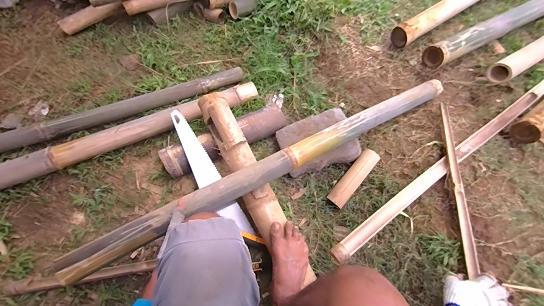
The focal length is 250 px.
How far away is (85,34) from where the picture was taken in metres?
1.096

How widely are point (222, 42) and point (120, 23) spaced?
1.548ft

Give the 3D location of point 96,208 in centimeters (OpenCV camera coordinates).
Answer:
(-57.4, 18.1, 80.4)

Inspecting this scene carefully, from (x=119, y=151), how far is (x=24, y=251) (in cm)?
38.2

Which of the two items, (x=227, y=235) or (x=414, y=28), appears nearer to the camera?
(x=227, y=235)

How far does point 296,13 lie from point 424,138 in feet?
2.506

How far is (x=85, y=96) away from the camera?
38.32 inches

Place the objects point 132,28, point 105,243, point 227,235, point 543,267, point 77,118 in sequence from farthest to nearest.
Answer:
point 132,28 > point 77,118 > point 543,267 > point 105,243 > point 227,235

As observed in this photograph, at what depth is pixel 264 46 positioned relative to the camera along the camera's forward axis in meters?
1.077

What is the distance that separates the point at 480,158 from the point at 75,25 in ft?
5.464

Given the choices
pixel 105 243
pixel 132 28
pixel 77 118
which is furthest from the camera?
pixel 132 28

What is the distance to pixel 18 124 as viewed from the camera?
2.926 ft

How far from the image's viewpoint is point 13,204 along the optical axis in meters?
0.775

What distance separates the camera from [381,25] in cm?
108.3

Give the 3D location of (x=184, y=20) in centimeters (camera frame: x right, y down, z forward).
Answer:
(-40.5, -61.7, 114.3)

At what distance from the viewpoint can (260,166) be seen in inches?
25.79

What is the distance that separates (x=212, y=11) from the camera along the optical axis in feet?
3.749

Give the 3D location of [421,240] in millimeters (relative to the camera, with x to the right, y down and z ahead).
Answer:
(452, 263, 742)

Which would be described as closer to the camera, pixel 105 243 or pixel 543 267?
pixel 105 243

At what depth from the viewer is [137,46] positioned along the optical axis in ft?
3.517

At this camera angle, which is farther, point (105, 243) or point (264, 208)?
point (264, 208)

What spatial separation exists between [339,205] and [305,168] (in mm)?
167

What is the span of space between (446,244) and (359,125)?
1.404 feet
